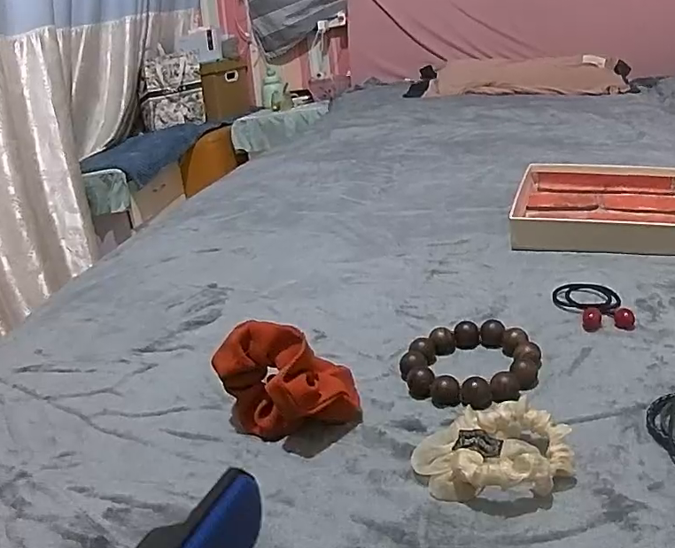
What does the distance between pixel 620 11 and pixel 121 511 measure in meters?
2.15

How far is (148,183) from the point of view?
1.86 m

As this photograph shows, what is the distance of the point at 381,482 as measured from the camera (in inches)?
11.11

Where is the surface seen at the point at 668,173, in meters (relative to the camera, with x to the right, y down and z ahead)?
(0.441, -0.145, 0.636)

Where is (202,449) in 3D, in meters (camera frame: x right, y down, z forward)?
(-0.091, 0.108, 0.331)

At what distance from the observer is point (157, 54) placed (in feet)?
6.96

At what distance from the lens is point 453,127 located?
1.17 metres

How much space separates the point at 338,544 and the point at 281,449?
0.279 ft

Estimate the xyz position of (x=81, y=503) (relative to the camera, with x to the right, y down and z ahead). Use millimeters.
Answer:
(-170, 135, 295)

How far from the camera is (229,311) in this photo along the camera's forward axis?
19.91 inches

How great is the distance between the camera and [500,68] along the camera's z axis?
5.832 ft

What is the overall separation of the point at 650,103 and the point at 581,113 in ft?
1.15

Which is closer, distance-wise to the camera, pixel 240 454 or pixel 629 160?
pixel 240 454

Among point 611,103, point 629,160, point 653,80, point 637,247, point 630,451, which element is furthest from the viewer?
point 653,80

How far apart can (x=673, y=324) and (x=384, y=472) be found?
25.0 centimetres

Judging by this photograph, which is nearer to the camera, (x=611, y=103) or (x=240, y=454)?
(x=240, y=454)

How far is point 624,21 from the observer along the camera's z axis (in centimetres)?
170.0

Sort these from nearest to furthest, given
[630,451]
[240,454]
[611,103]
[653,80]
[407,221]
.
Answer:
1. [630,451]
2. [240,454]
3. [407,221]
4. [611,103]
5. [653,80]

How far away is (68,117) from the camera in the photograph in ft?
5.07

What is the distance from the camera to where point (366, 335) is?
428 millimetres

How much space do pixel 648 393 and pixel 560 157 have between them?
65.7 cm

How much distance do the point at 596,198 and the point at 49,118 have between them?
60.72 inches

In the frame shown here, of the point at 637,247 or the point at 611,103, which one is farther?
the point at 611,103
